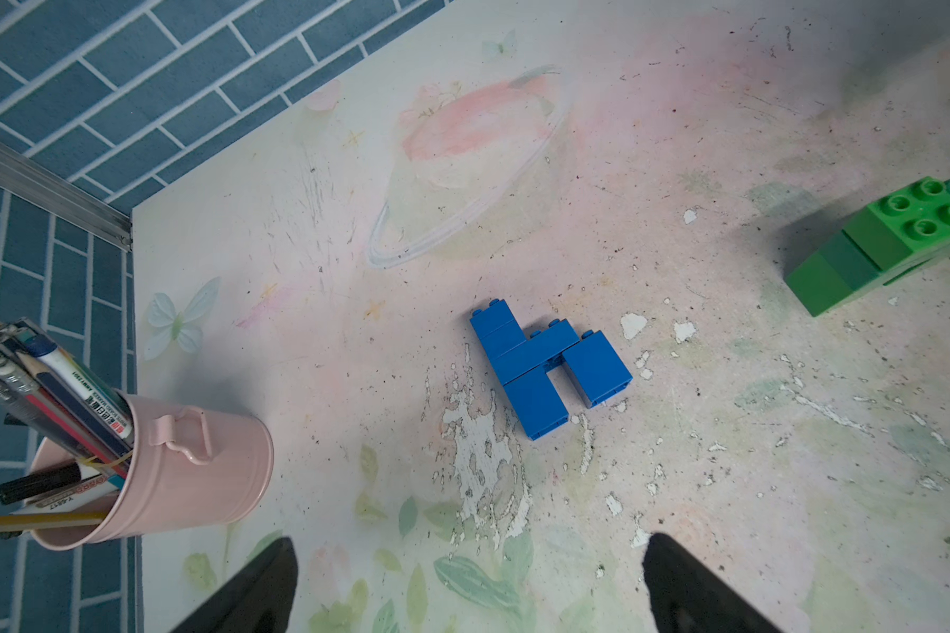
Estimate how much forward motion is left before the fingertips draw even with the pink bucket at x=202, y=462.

Approx. 5.0 in.

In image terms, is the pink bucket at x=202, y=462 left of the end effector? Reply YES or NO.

YES

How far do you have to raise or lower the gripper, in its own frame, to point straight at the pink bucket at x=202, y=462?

Down by 3.9 in.

